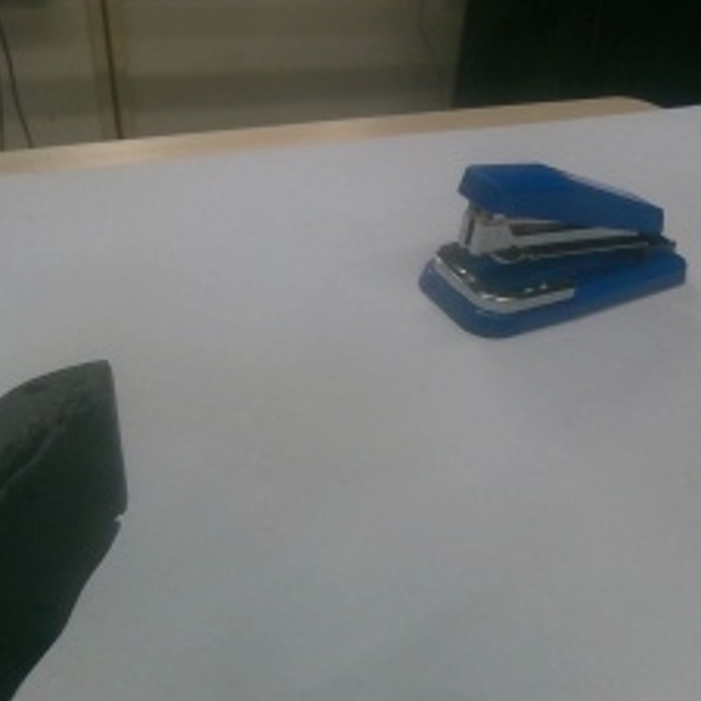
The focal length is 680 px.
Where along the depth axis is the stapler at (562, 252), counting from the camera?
Approximately 0.299 metres
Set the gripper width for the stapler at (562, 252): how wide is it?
Approximately 0.066 metres
